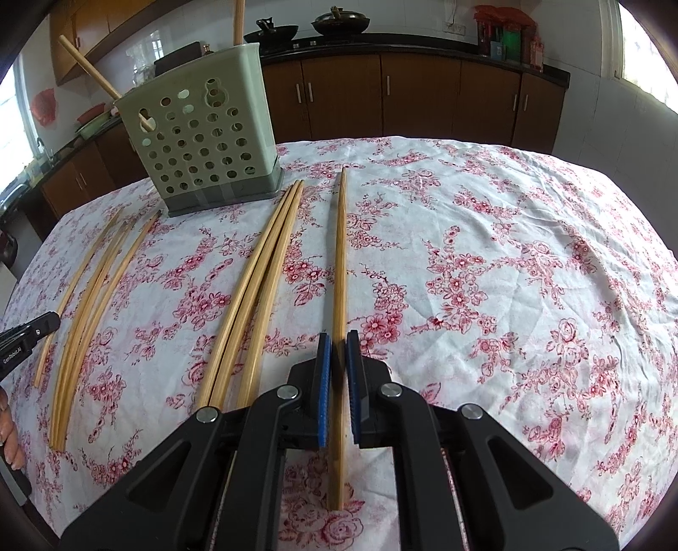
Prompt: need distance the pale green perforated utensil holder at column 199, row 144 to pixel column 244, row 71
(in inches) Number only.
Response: 2.9

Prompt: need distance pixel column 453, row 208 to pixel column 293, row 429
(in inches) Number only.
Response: 7.9

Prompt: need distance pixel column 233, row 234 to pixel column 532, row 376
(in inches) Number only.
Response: 9.0

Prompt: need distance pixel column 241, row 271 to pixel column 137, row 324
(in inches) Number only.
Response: 3.6

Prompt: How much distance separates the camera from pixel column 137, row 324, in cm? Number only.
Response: 14.7

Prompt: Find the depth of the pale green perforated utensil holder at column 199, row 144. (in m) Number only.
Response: 0.180

